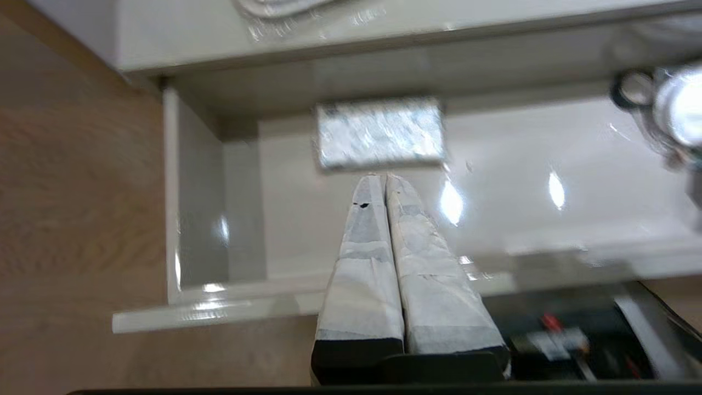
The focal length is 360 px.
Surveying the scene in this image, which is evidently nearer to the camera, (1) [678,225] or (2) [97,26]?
(1) [678,225]

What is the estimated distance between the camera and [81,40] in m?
0.869

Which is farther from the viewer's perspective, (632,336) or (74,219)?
(74,219)

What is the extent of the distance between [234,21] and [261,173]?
0.813 feet

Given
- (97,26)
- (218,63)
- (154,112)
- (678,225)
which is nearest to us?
(218,63)

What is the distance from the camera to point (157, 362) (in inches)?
37.56

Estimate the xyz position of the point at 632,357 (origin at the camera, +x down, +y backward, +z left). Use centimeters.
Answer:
(27.9, -63.2, -50.3)

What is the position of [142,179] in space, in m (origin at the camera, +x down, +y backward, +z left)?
(-0.069, -1.065, 0.631)

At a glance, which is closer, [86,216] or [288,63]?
[288,63]

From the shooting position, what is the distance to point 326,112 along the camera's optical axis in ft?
1.857

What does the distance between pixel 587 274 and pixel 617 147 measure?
36.0 centimetres

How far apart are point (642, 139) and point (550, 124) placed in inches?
5.71

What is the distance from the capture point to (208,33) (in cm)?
39.5

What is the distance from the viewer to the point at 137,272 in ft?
3.325

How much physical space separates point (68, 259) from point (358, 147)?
1012 mm

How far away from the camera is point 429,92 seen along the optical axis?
0.570 m

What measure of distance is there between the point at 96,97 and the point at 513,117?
1228 mm

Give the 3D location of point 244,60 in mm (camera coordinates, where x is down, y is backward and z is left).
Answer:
(-162, -403, 122)

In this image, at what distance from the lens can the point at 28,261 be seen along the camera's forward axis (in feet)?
3.465

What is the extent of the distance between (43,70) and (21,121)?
182 millimetres

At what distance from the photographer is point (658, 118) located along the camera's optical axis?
21.72 inches

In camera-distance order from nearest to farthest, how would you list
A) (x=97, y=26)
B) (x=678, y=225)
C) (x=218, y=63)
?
(x=218, y=63) < (x=678, y=225) < (x=97, y=26)

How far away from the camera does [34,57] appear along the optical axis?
3.847 feet
